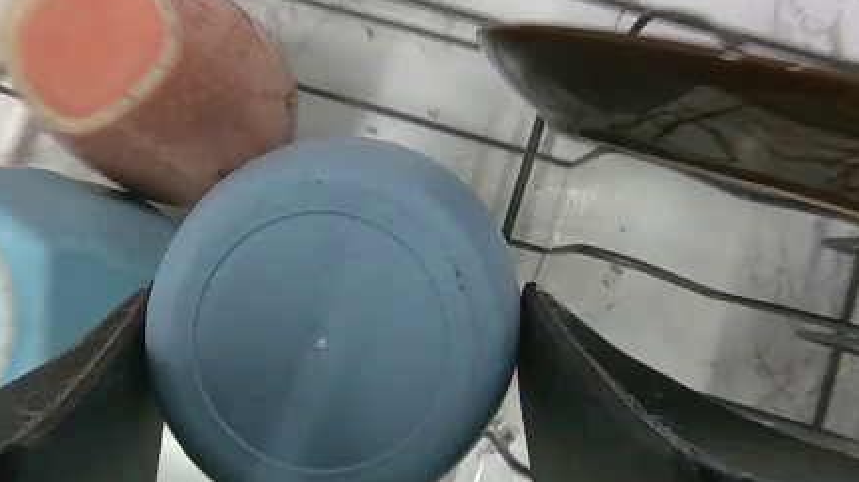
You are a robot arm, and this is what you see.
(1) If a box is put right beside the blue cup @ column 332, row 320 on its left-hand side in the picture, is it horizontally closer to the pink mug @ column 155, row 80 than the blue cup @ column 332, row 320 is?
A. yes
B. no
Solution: A
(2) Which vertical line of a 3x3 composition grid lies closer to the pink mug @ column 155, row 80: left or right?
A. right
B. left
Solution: B
